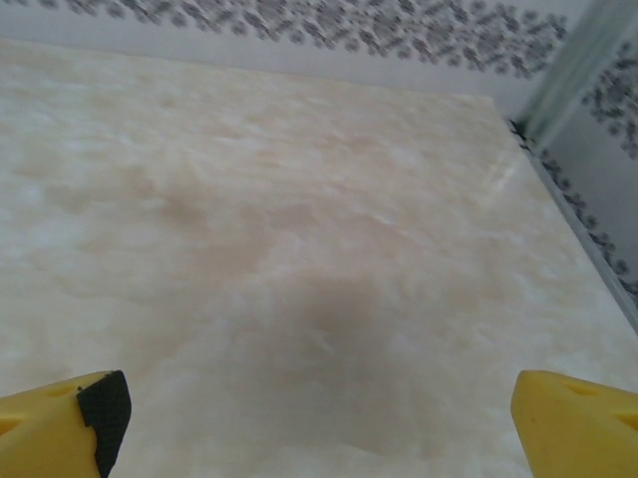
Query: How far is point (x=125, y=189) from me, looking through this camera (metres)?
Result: ~0.290 m
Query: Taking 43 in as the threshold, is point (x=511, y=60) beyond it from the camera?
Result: no
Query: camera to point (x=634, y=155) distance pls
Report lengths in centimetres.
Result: ~37.0 cm
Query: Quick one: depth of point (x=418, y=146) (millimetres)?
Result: ~390 mm
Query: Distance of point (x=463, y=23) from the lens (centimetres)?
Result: ~40.8 cm
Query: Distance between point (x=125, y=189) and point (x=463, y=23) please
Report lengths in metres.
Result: ~0.371 m
